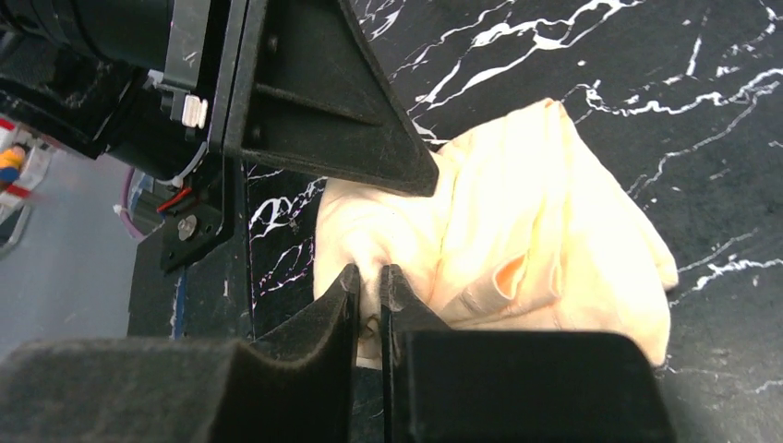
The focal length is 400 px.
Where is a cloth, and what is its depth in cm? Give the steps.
Pixel: (528, 249)
Edges: (315, 234), (655, 231)
Size in pixels = sqrt((655 - 315)^2 + (234 - 231)^2) = 340 px
Actual size ≈ 12.4 cm
Depth = focal length * actual size / size in pixels = 400 * 12.4 / 340 = 14.6 cm
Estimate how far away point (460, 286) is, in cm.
14.2
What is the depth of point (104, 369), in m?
0.032
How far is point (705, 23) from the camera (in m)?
0.155
